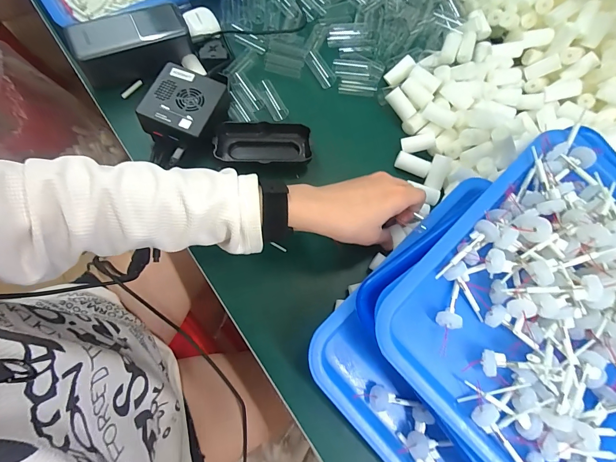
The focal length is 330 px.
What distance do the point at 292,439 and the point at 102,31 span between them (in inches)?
28.29

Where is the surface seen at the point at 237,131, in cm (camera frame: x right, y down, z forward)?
(-8.3, -11.9, 39.7)

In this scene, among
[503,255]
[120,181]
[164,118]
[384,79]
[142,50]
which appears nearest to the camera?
[120,181]

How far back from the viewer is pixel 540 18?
45.0 centimetres

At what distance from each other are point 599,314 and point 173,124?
1.411 feet

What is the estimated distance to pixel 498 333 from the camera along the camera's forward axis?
0.295 m

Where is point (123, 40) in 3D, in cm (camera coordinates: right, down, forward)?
(-20.7, -21.3, 37.4)

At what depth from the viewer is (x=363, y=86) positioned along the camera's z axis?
45.4 cm

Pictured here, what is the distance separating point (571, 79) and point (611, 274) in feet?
1.022

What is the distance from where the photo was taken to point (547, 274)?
27.5cm

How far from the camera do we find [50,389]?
0.802 feet

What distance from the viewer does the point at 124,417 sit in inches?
12.88

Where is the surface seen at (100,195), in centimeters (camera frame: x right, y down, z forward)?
(-15.3, -2.6, 24.6)

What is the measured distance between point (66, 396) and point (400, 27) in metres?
0.568

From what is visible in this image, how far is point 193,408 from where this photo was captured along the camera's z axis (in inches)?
20.48

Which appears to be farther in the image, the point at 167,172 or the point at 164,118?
the point at 164,118

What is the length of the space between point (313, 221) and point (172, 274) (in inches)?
13.33

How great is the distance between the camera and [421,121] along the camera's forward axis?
43.1 centimetres

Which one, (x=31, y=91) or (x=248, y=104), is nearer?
(x=248, y=104)

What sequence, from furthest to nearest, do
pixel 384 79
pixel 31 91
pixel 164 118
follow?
pixel 31 91
pixel 384 79
pixel 164 118

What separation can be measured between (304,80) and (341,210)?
0.812 ft

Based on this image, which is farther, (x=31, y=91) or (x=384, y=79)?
(x=31, y=91)

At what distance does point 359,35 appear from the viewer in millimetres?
466
